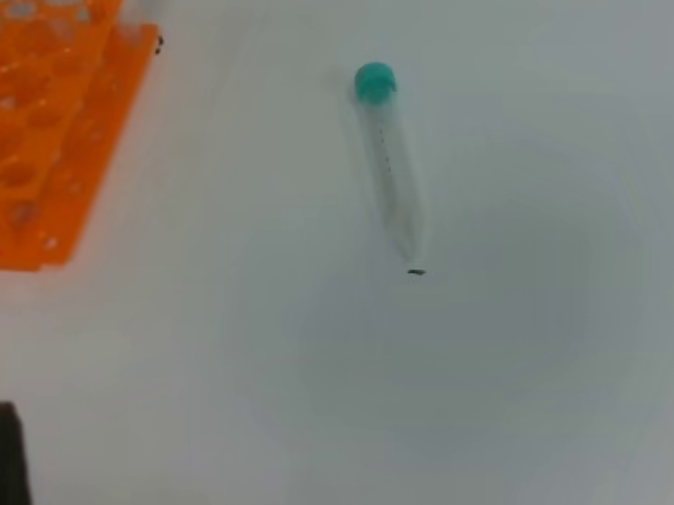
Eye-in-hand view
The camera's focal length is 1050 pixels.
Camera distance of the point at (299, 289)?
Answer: Roughly 0.471 metres.
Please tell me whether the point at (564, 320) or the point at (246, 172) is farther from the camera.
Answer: The point at (246, 172) is farther.
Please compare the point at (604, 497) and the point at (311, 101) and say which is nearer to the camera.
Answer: The point at (604, 497), it seems.
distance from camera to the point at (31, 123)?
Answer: Estimated at 0.485 metres.
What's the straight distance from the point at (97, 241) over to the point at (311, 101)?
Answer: Around 0.131 metres, point to point.
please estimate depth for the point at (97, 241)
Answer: Somewhere near 0.498 metres.
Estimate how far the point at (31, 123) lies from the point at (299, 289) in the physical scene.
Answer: The distance is about 0.143 metres.
